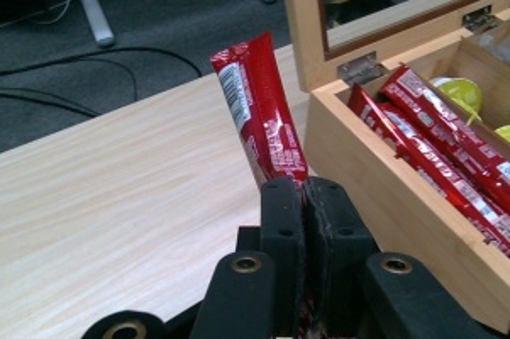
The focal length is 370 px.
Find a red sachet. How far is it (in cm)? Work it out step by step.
Pixel: (244, 65)
Opposite edges: (235, 126), (287, 107)
Apparent size = √((287 − 235)² + (126 − 107)²) = 55 px
Actual size ≈ 2.0 cm
Distance from the camera = focal length × actual size / apparent size = 370 × 2.0 / 55 = 13.5 cm
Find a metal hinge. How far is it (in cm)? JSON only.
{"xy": [361, 70], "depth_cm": 28.1}
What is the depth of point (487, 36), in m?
0.31
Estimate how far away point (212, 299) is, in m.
0.06
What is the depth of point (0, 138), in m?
1.20
